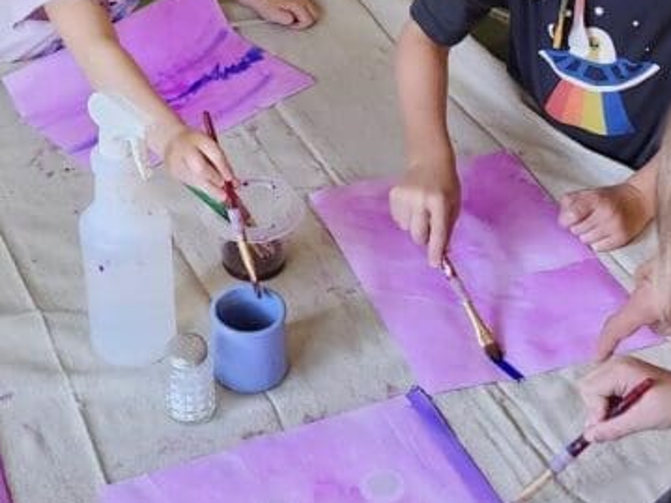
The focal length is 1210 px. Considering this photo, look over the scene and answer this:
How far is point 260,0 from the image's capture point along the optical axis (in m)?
1.49

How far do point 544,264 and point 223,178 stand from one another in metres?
0.30

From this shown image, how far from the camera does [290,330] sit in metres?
1.04

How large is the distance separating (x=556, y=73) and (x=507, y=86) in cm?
6

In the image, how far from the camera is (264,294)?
0.99 meters

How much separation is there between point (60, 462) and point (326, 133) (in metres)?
0.52

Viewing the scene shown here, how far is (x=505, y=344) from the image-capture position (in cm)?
104

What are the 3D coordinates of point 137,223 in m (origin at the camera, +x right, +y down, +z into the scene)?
(-0.15, -0.02, 0.92)

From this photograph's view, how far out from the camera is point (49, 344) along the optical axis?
1.01 meters

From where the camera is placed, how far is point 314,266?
3.63 feet

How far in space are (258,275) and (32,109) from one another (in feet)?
1.27

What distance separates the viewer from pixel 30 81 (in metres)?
1.34

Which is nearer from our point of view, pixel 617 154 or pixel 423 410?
pixel 423 410

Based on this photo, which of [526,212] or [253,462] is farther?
[526,212]

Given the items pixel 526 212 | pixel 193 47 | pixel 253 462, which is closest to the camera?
pixel 253 462

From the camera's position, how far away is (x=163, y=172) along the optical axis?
1.21 meters

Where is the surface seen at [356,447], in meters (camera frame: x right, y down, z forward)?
(0.01, 0.15, 0.93)

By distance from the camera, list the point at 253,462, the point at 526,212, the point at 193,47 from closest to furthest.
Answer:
the point at 253,462
the point at 526,212
the point at 193,47

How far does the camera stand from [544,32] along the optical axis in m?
1.32

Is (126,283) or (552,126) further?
(552,126)

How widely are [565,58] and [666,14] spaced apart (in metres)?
0.11

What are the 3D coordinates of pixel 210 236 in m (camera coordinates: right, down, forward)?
(-0.12, -0.01, 1.14)

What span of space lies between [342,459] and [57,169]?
481 millimetres
